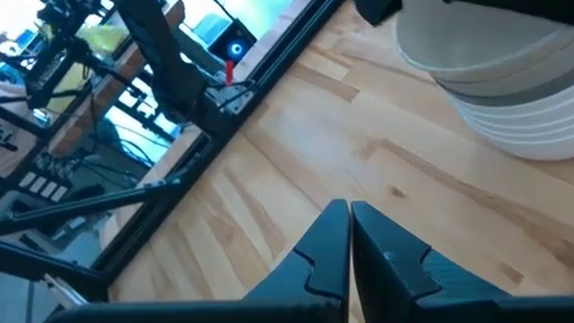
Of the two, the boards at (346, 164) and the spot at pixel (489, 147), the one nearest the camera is the spot at pixel (489, 147).
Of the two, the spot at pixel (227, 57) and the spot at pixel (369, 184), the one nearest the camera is the spot at pixel (369, 184).
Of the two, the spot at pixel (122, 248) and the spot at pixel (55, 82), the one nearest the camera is the spot at pixel (122, 248).
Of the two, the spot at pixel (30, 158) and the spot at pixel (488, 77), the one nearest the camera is the spot at pixel (488, 77).
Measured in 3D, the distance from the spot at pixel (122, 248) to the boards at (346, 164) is 48cm.
